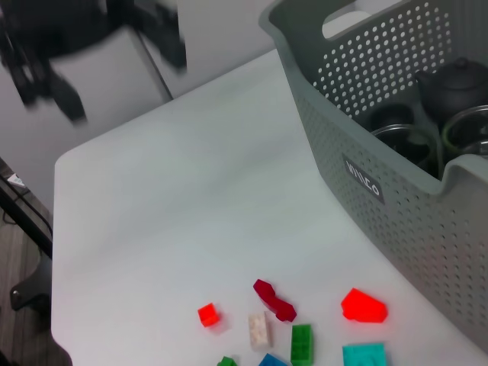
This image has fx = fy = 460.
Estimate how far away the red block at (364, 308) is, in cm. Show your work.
Real span ≈ 2.2 cm
Edges: (358, 321), (370, 297)
Span in pixels = √((370 - 358)² + (321 - 297)²) = 27 px
Distance = focal length × real span / span in pixels = 460 × 2.2 / 27 = 37.5 cm
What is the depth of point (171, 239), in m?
0.54
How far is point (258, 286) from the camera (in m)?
0.43
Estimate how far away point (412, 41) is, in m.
0.53
